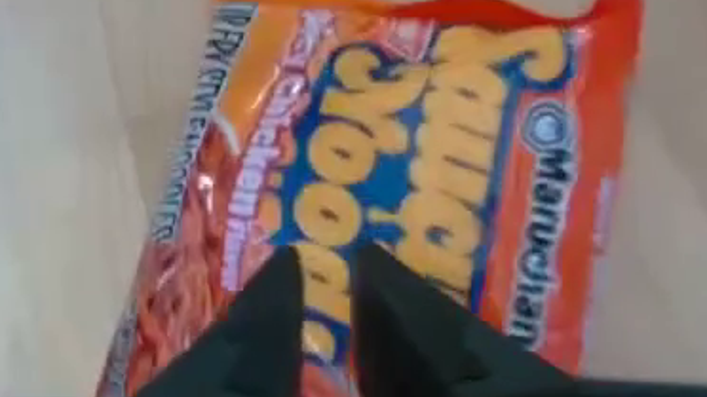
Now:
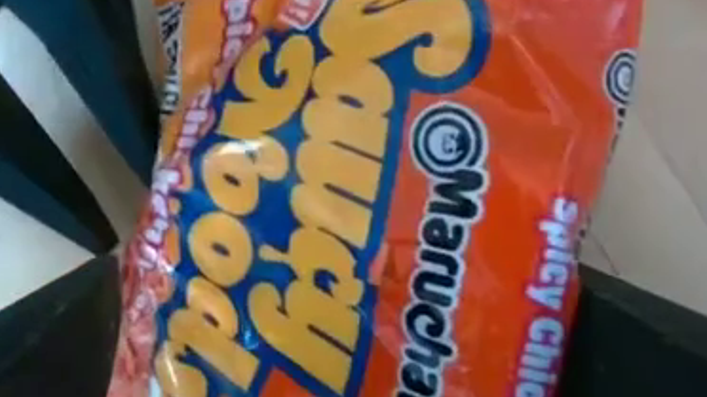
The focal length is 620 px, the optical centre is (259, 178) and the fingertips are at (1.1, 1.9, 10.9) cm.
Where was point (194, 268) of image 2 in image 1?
[300, 234]
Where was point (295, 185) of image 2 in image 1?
[414, 157]
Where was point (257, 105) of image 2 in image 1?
[366, 94]
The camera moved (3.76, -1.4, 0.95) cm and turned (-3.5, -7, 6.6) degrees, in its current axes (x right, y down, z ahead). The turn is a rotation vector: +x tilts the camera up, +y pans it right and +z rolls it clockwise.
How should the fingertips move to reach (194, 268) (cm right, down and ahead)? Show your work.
Match in image 1: (300, 234)
Lens distortion: small
With the camera's turn undone = (300, 234) rotated by (3.5, 7, -6.6) degrees = (381, 187)
Disparity in x = 381 - 194 = 187 px
Pixels from centre = 381 - 259 = 122 px
Depth = (focal length * move right - pixels from centre * move ahead) / disparity = (620 * 3.76 - 122 * 0.95) / 187 = (2331.2 - 115.9) / 187 = 2215.3 / 187 = 11.8 cm
Right of the camera = (x - centre x) * depth / focal length = (194 - 259) * 11.8 / 620 = -1.2 cm
Down from the camera = (y - centre y) * depth / focal length = (268 - 178) * 11.8 / 620 = 1.7 cm
From the fingertips = (right, down, depth) - fingertips = (-1.2, 1.7, 11.8) - (1.1, 1.9, 10.9) = (-2.3, -0.2, 0.9) cm
If I closed now, would that point be between the fingertips? maybe
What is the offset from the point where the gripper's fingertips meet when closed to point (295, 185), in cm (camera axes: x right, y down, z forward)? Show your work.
Match in image 1: (414, 157)
Lens distortion: small
With the camera's turn undone = (414, 157) rotated by (3.5, 7, -6.6) degrees = (492, 94)
Disparity in x = 492 - 295 = 197 px
Pixels from centre = 492 - 259 = 233 px
Depth = (focal length * move right - pixels from centre * move ahead) / disparity = (620 * 3.76 - 233 * 0.95) / 197 = (2331.2 - 221.35) / 197 = 2109.85 / 197 = 10.7 cm
Right of the camera = (x - centre x) * depth / focal length = (295 - 259) * 10.7 / 620 = 0.6 cm
Down from the camera = (y - centre y) * depth / focal length = (185 - 178) * 10.7 / 620 = 0.1 cm
From the fingertips = (right, down, depth) - fingertips = (0.6, 0.1, 10.7) - (1.1, 1.9, 10.9) = (-0.5, -1.8, -0.2) cm
If I closed now, would that point be between the fingertips? maybe
